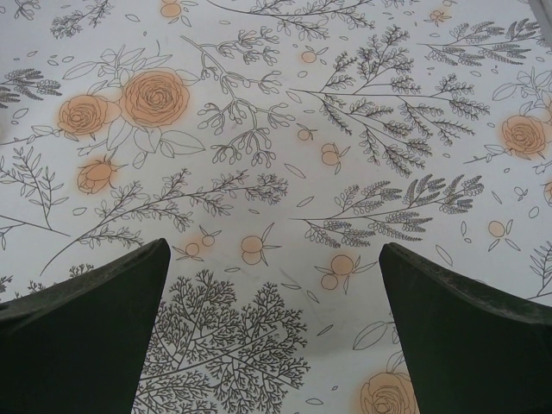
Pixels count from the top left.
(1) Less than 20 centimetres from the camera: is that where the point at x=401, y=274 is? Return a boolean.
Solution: true
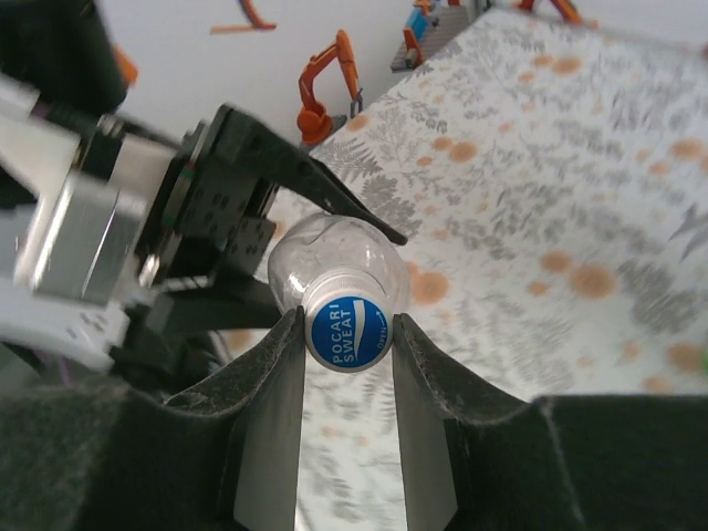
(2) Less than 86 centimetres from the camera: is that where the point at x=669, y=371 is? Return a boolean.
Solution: true
